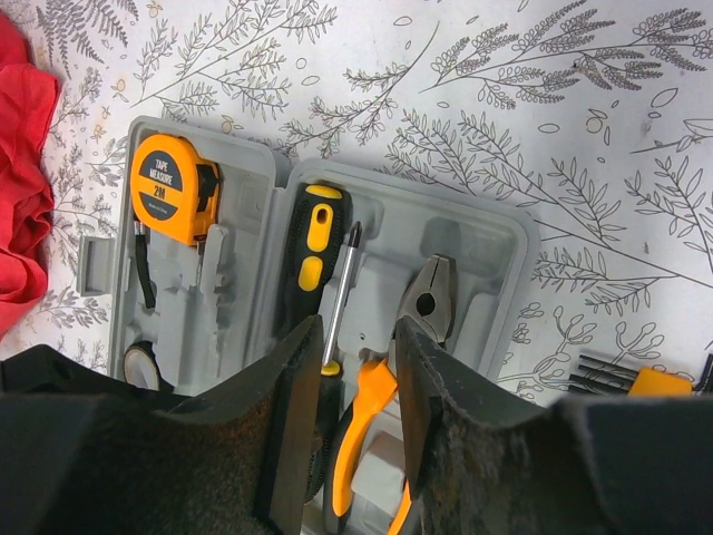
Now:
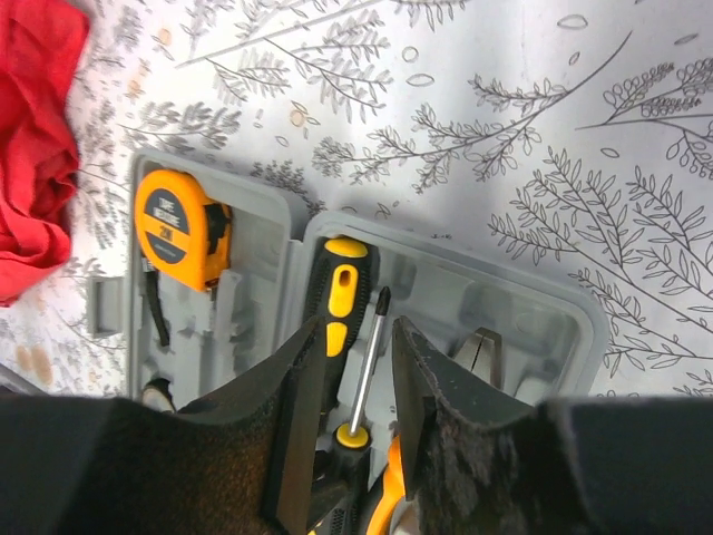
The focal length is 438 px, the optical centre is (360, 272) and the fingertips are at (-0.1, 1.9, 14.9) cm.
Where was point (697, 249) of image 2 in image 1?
[512, 160]
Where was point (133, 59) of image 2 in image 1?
[96, 107]
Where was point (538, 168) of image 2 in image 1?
[399, 127]
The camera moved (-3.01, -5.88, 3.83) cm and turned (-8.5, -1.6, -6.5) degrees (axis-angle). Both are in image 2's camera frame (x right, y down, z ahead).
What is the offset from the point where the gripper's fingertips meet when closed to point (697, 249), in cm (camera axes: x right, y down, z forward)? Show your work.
In image 1: (512, 160)
Lens distortion: small
Corrected for the turn = (512, 160) rotated by (8.5, 1.6, 6.5) degrees = (550, 106)
Shift in x = 550 − 697 = -147 px
Pixels from centre = 550 − 360 = 190 px
Depth = (focal length × move right − pixels from centre × move ahead) / shift = (438 × (-3.01) − 190 × 3.83) / (-147) = (-1318.38 − 727.7) / (-147) = -2046.08 / (-147) = 13.9 cm
Right of the camera ≈ 10.9 cm
Down from the camera ≈ -0.8 cm
Offset = (right, down, depth) − fingertips = (10.9, -0.8, 13.9) − (-0.1, 1.9, 14.9) = (11.0, -2.7, -1.0) cm
Between the fingers? no
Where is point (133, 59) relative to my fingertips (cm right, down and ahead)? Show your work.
In image 1: (96, 107)
Lens distortion: small
Corrected for the turn = (96, 107) rotated by (8.5, 1.6, 6.5) degrees = (118, 0)
Shift in y = 0 − 59 = -59 px
Pixels from centre = 0 − 272 = -272 px
Depth = (focal length × move down − pixels from centre × move ahead) / shift = (438 × (-5.88) − (-272) × 3.83) / (-59) = (-2575.44 − (-1041.76)) / (-59) = -1533.68 / (-59) = 26.0 cm
Right of the camera ≈ -13.6 cm
Down from the camera ≈ -12.9 cm
Offset = (right, down, depth) − fingertips = (-13.6, -12.9, 26.0) − (-0.1, 1.9, 14.9) = (-13.5, -14.8, 11.1) cm
Between the fingers? no
